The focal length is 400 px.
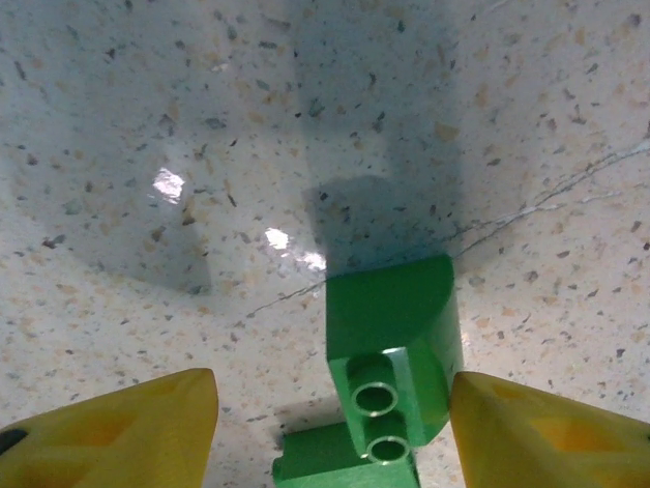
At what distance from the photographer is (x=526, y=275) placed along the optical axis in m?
0.10

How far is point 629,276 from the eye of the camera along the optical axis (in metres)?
0.10

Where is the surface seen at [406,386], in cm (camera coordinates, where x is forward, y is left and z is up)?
(8.4, -1.7, -3.0)

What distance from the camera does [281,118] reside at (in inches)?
3.31

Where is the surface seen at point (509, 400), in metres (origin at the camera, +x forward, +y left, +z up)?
(0.074, -0.034, -0.029)

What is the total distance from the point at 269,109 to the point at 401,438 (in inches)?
2.92

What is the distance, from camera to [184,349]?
11.4 cm

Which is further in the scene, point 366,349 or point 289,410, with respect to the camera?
point 289,410

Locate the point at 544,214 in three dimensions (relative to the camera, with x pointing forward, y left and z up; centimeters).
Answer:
(9.4, -5.2, 0.7)

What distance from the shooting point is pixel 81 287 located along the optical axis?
10.4 cm

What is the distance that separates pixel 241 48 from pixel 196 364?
0.09 m

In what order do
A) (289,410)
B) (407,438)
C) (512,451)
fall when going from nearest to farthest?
(512,451) < (407,438) < (289,410)

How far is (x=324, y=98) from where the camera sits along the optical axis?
8.2 cm

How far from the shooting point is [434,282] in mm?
93

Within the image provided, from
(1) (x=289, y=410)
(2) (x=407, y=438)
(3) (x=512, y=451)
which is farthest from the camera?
(1) (x=289, y=410)

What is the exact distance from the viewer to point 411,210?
9.4 centimetres

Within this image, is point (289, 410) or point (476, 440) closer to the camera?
point (476, 440)

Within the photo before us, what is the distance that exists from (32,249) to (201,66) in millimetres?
63

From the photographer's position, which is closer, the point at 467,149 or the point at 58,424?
the point at 58,424

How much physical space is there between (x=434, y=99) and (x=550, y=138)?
2.7 centimetres

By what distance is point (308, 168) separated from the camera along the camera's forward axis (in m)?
0.09

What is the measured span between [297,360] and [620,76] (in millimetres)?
102

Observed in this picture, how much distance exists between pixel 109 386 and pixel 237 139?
0.288ft
